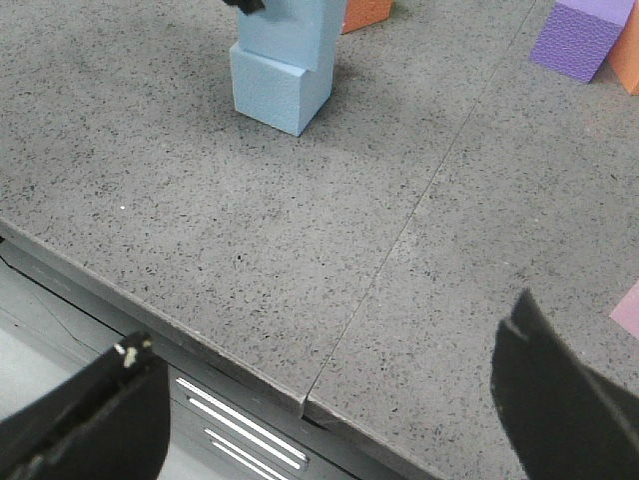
Input: The block at (582, 29): lateral and vertical shift needed to align the TCP?
A) right: 8.8 inches and up: 3.2 inches
B) left: 8.8 inches and up: 3.2 inches
C) right: 8.8 inches and down: 3.2 inches
D) left: 8.8 inches and down: 3.2 inches
Output: A
Input: Depth to the block at (582, 29), please.
A) 31.7 inches
B) 16.9 inches
C) 4.8 inches
D) 9.0 inches
Output: B
